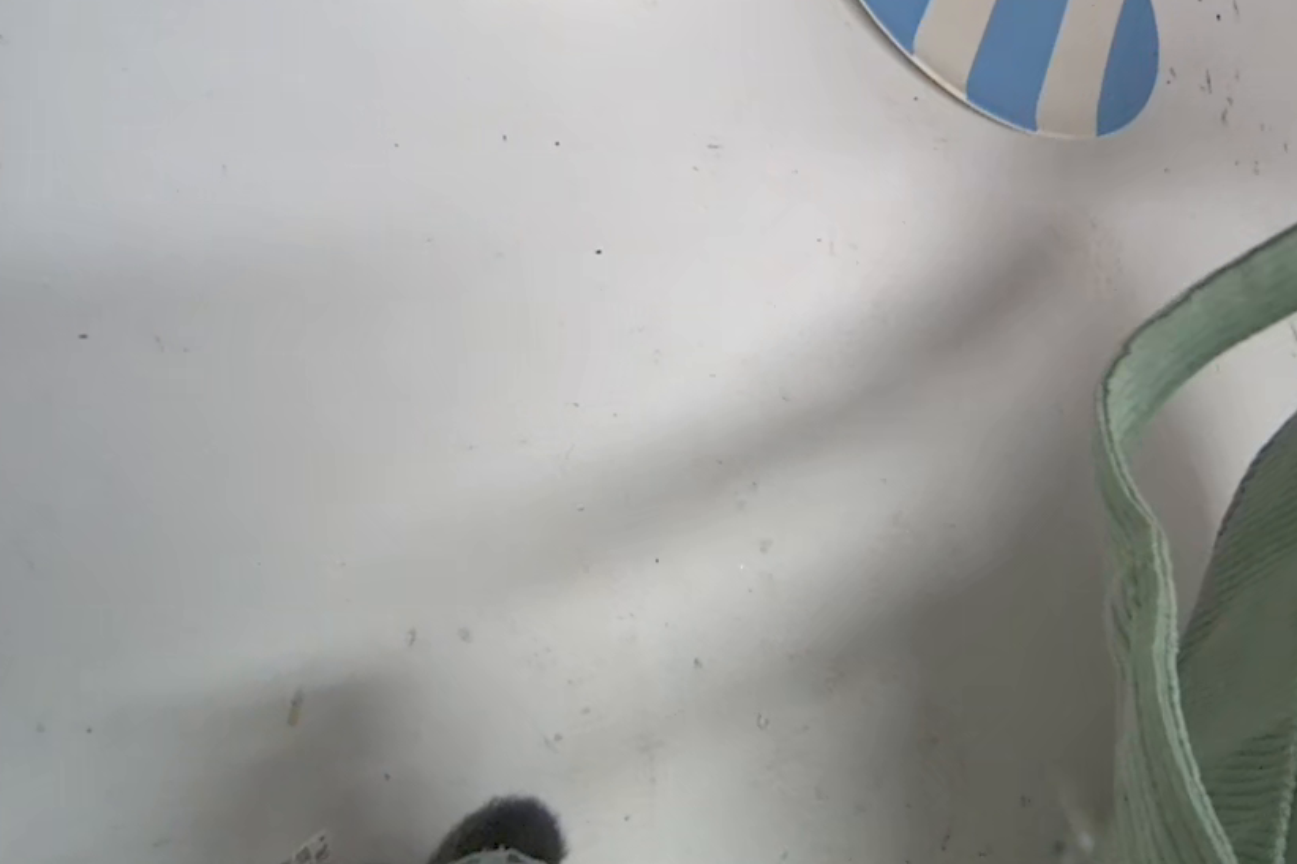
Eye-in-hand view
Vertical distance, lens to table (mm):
285
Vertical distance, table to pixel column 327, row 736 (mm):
0
